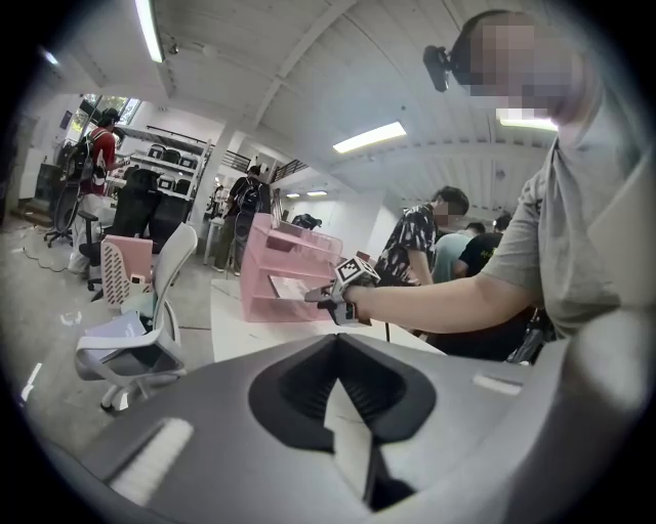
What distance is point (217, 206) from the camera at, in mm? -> The depth is 5139 mm.
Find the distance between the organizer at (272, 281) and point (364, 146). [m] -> Just about 3.010 m.
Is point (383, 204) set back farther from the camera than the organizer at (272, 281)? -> yes
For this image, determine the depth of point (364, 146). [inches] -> 94.4 in.
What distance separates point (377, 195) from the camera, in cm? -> Roughly 379.7 cm.
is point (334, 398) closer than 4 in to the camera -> no
